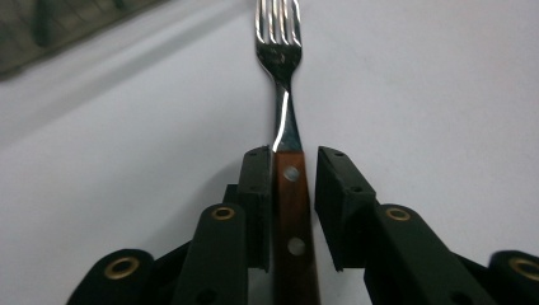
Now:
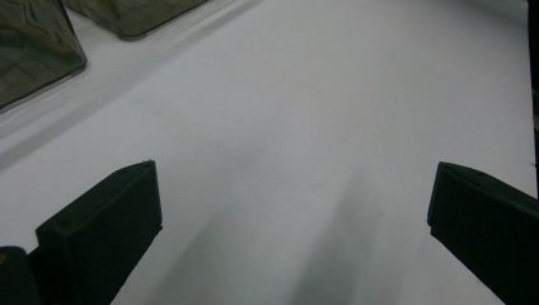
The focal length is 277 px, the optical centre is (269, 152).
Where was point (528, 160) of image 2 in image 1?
out of view
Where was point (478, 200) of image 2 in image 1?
on the gripper
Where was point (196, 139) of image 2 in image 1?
[346, 45]
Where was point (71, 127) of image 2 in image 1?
[235, 18]
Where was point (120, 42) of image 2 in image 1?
out of view
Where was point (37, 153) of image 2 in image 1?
[210, 36]
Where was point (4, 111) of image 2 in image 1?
out of view
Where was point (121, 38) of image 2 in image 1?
out of view
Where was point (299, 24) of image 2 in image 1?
out of view
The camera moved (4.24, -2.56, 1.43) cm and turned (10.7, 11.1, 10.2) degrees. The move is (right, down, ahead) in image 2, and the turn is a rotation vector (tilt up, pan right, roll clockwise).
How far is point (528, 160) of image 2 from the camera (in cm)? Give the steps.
Match in image 1: out of view, so can't triangulate
Estimated depth ~ 17.5 cm
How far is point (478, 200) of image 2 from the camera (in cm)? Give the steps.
Match in image 1: it moves with the camera, so can't triangulate
Estimated depth ~ 6.9 cm
